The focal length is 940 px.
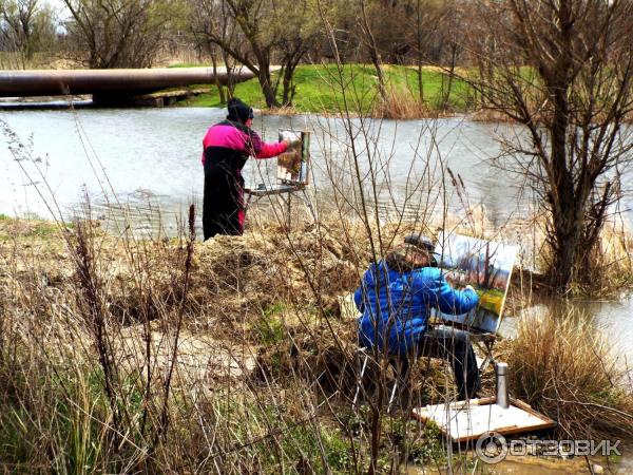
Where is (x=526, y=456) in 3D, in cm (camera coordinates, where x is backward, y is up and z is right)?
(-501, -117, 112)

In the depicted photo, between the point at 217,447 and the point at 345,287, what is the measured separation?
154 inches

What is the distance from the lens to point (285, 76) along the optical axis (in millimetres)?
26406

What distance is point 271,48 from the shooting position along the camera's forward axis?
26.7 meters

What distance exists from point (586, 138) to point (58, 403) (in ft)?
17.5

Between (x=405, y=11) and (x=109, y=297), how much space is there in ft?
93.4

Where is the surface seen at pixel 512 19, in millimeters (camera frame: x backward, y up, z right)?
(-8195, 1900, 1706)

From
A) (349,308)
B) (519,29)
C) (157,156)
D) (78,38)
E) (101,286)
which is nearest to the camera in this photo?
(101,286)

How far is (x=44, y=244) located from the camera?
25.8 ft

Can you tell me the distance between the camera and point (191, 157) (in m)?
17.5

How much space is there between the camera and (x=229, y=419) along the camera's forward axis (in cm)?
394

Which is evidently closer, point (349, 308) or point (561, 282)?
point (349, 308)

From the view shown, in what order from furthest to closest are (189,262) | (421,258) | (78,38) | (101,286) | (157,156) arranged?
(78,38)
(157,156)
(421,258)
(101,286)
(189,262)

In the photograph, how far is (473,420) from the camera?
5.18 meters

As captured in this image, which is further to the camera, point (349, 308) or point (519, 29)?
point (519, 29)

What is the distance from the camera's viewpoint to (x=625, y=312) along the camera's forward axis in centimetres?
820

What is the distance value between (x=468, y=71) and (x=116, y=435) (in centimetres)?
610

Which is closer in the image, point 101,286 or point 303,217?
point 101,286

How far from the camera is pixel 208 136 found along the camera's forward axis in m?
8.62

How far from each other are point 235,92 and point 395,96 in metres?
10.5

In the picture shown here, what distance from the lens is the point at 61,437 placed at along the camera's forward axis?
3975 mm

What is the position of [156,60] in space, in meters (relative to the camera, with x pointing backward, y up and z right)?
(-38.88, 7.31, -6.61)

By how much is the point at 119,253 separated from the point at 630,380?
3.77 m
